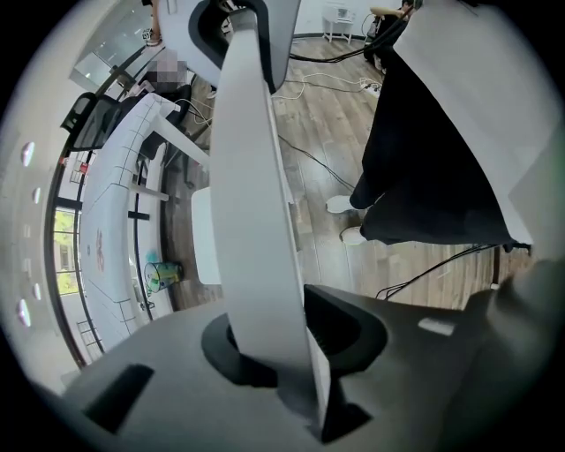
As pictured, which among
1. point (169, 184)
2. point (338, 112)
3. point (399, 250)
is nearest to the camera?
point (399, 250)

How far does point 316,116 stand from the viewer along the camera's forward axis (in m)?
0.93

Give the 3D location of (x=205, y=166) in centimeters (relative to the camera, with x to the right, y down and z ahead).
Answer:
(-51.1, -37.0, 73.0)

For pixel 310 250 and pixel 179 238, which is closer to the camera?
pixel 310 250

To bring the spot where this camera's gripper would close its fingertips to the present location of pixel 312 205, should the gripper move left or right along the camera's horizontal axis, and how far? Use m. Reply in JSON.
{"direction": "right", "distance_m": 0.172}

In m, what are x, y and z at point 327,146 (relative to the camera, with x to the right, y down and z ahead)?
(0.314, -0.585, 0.895)

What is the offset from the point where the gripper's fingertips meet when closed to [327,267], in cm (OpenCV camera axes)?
(26.7, 22.5, 72.3)

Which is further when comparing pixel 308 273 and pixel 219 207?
pixel 308 273

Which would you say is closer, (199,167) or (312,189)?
(312,189)

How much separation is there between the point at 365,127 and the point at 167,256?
2.08 m

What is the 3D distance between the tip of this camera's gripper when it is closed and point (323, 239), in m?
0.78

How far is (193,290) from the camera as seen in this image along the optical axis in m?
0.93

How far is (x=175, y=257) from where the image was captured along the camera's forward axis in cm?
98.4

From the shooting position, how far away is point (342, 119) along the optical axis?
0.90 m

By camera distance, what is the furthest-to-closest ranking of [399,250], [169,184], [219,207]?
[169,184] > [399,250] > [219,207]

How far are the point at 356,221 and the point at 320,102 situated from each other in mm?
1098

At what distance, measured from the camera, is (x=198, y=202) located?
474 millimetres

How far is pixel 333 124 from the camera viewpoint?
905 millimetres

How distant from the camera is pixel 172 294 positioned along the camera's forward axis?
948mm

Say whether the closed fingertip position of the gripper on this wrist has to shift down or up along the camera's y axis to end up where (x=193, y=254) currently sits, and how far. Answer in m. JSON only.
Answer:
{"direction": "down", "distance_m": 0.194}

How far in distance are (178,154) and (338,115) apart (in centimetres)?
145.5

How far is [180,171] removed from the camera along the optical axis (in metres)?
1.05

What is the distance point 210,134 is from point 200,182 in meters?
0.52

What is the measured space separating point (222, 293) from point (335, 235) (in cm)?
93.8

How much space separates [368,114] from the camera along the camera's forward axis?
871 millimetres

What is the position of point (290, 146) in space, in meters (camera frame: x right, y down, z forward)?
(0.030, -0.602, 0.933)

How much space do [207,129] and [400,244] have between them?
1.97m
